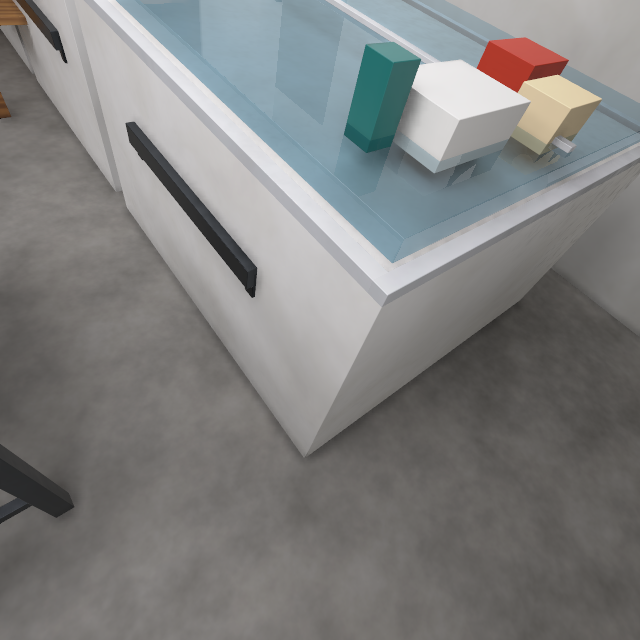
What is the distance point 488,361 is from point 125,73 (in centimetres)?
176.7

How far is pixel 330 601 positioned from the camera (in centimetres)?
112.3

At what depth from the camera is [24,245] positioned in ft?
5.46

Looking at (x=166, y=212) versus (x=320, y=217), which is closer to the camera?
(x=320, y=217)

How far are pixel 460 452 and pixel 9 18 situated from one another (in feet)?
9.59

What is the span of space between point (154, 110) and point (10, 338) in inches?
38.79

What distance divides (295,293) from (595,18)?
195.8cm

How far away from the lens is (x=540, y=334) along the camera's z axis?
76.38 inches

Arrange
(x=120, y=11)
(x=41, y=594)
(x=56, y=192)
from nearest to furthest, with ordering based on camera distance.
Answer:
(x=41, y=594), (x=120, y=11), (x=56, y=192)

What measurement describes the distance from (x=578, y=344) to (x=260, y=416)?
1636 millimetres

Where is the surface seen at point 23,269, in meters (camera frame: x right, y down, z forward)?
(-1.228, -0.209, 1.593)

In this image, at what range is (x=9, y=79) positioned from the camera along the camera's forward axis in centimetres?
238.4

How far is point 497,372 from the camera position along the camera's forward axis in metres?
1.74

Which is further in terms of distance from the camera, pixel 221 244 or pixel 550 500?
pixel 550 500

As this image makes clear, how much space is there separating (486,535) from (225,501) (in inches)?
35.01

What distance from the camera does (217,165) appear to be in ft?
3.09

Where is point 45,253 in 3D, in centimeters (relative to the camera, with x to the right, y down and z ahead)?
(-118.6, -28.7, 166.2)

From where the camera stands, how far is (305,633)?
42.10 inches

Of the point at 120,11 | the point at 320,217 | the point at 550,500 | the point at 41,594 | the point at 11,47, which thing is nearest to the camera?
the point at 320,217

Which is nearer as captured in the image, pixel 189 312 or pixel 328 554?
pixel 328 554

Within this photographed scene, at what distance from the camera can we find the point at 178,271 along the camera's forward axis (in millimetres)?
1645

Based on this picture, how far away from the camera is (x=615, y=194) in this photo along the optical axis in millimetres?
1448

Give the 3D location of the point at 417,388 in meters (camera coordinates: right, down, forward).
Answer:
(0.409, 0.287, 1.613)
